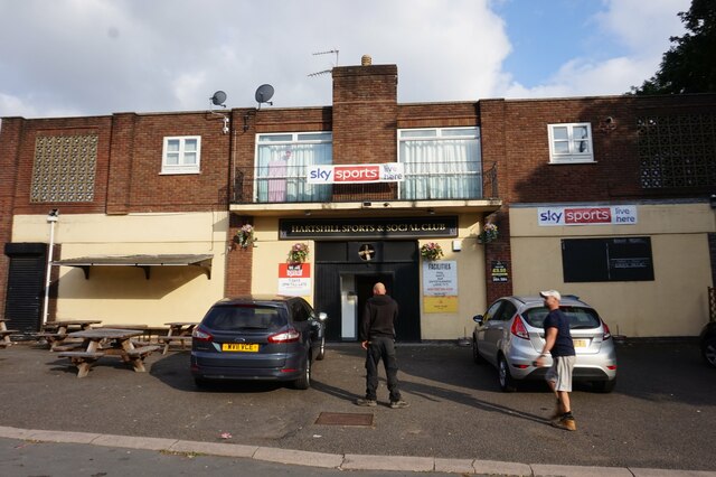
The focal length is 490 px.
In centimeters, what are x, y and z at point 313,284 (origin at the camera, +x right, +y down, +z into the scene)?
(-127, 134, 1404)

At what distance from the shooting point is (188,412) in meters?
6.55

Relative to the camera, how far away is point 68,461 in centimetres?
474

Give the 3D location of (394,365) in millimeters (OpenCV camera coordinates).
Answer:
(513, 1791, 6867)

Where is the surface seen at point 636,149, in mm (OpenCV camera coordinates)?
(7939, -2540, 13906)

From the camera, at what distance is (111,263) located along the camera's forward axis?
1271 centimetres

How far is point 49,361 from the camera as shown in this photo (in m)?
10.5

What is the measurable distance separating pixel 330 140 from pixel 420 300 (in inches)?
214

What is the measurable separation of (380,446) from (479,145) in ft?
35.4

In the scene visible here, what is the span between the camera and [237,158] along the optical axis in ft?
47.8

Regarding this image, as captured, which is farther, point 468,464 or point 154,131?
point 154,131

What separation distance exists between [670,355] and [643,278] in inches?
108

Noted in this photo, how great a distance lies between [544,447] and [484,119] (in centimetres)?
1075

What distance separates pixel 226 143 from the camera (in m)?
14.7

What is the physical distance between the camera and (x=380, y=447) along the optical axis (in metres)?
5.20

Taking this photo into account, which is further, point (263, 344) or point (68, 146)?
point (68, 146)

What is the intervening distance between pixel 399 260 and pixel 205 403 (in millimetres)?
7946

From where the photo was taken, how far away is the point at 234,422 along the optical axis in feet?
20.1

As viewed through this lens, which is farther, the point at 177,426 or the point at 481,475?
the point at 177,426

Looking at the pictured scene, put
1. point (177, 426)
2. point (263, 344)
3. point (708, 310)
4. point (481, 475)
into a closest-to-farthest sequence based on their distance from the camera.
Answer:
point (481, 475) → point (177, 426) → point (263, 344) → point (708, 310)

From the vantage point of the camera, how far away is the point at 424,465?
15.4 ft

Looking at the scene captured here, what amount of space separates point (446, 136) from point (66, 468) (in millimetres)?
12374

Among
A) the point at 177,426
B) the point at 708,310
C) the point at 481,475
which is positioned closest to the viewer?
the point at 481,475
